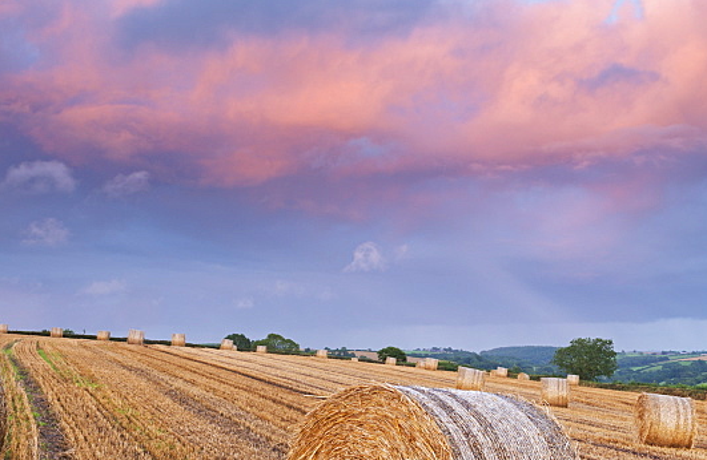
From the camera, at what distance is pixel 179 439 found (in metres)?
10.8

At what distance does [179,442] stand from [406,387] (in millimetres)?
6632

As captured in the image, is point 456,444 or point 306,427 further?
point 306,427

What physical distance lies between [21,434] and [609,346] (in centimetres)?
6198

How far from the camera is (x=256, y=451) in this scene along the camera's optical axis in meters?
10.3

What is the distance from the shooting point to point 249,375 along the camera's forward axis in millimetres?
24167

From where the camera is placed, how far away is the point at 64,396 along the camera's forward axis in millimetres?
15225

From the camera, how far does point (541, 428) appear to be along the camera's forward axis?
5.08m

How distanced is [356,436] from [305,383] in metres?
18.2

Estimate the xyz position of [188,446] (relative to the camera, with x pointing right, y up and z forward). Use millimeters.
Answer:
(-2489, -3289, 10257)

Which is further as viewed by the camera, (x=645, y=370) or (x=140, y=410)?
(x=645, y=370)

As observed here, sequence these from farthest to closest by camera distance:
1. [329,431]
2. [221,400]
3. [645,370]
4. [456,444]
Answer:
1. [645,370]
2. [221,400]
3. [329,431]
4. [456,444]

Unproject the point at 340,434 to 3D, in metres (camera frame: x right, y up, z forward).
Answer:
(-0.10, -1.59, 5.28)

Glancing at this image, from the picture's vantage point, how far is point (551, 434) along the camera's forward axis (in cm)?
508

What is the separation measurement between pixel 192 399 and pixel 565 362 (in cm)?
5488

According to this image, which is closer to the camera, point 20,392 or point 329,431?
point 329,431

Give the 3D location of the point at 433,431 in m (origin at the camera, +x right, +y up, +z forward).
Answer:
(0.54, -1.37, 4.60)

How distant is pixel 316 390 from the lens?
20649mm

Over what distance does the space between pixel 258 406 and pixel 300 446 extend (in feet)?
33.9

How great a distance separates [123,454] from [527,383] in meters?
27.6

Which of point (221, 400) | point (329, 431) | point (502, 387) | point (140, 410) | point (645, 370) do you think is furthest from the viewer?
point (645, 370)

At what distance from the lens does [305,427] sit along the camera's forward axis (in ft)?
18.4

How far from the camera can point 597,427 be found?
17068mm
